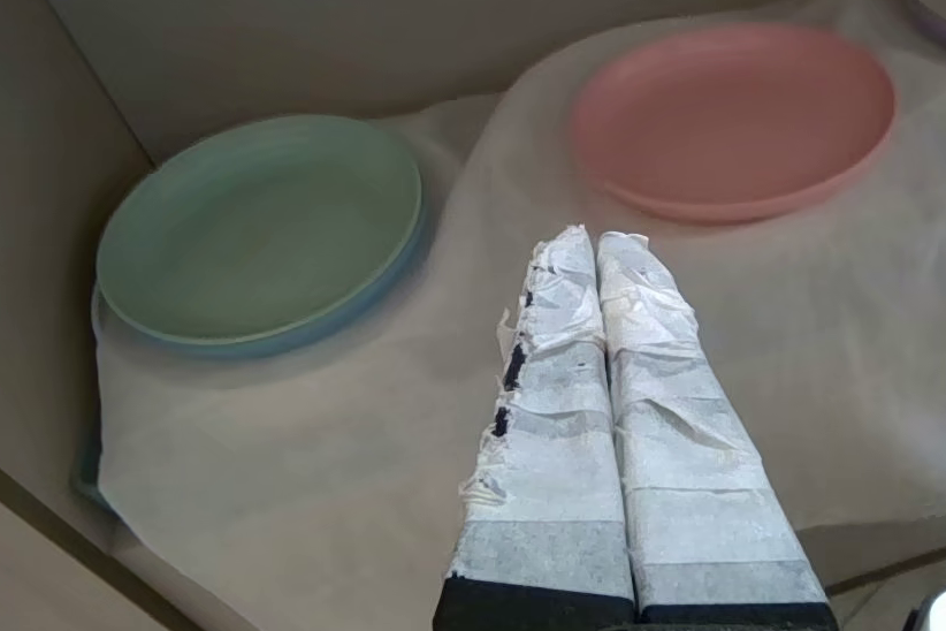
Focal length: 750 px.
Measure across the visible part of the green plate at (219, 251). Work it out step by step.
Actual size ≈ 19.6 cm
Endpoints: (102, 291), (420, 185)
Size in the image = √((420 - 102)² + (291 - 185)²) = 335 px
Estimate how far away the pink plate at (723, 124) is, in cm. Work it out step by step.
Actual size ≈ 19.6 cm
Endpoints: (573, 150), (894, 96)
Size in the image = √((894 - 573)² + (150 - 96)²) = 326 px
Depth = focal length · actual size / size in the image = 750 · 19.6 / 326 = 45.1 cm
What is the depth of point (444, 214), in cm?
47.5
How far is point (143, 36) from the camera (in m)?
0.58
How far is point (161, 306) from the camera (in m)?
0.44
